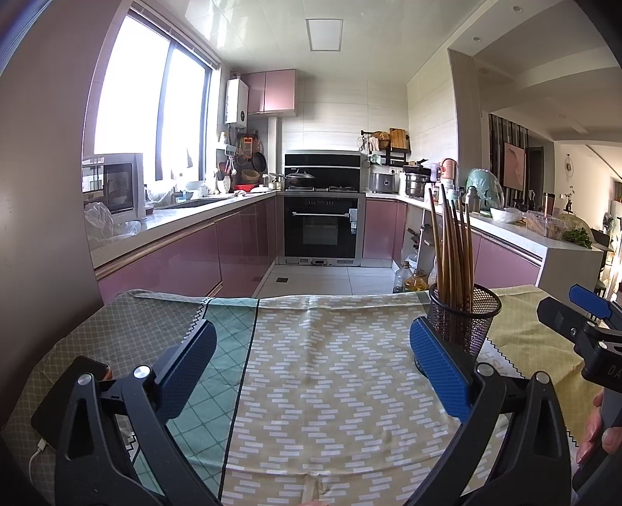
Side to side, the width of the oven located at (323, 230) is about three feet.
The vector from the holder located at (465, 323) to the oven located at (323, 230) has a length of eight feet.
Of the oven located at (323, 230) and the holder located at (465, 323), the one in front from the camera's view is the holder.
